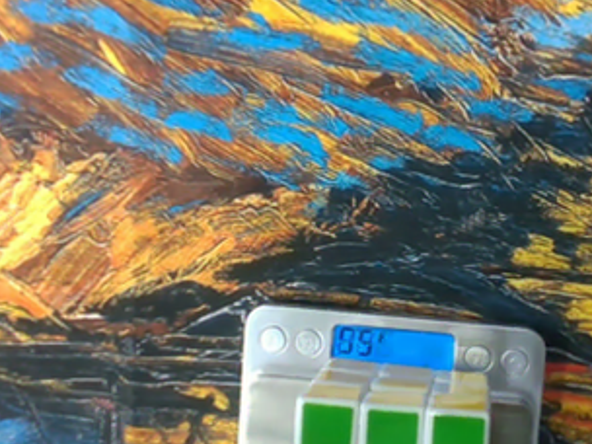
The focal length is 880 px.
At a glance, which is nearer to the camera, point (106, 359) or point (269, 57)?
point (269, 57)

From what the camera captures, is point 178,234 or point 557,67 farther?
point 178,234

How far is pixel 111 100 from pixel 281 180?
0.067 meters

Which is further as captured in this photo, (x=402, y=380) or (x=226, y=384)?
(x=226, y=384)

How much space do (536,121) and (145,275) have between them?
0.151 m

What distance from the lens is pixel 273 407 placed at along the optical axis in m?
0.310

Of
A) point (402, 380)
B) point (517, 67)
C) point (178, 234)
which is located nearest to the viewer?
point (402, 380)

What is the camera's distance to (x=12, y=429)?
1.130ft

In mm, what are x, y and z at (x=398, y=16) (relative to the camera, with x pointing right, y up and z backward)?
(35, 71, -305)

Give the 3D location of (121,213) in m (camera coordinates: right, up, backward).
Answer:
(-0.063, 0.003, -0.330)

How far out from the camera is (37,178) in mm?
335

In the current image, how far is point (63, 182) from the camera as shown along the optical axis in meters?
0.333

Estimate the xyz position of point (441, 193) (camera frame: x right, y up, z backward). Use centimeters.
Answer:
(5.1, 1.0, -30.6)

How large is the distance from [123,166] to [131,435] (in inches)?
3.93

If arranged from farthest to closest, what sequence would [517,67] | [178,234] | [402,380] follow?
[178,234]
[517,67]
[402,380]

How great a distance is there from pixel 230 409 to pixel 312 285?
0.056m

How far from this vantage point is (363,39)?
0.308 m

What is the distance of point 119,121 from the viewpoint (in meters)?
0.327

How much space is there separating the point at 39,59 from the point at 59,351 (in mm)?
107

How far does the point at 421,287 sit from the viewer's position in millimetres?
310

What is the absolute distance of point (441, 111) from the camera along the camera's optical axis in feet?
0.999

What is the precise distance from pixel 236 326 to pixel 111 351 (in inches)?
1.89

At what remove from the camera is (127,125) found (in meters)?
0.327
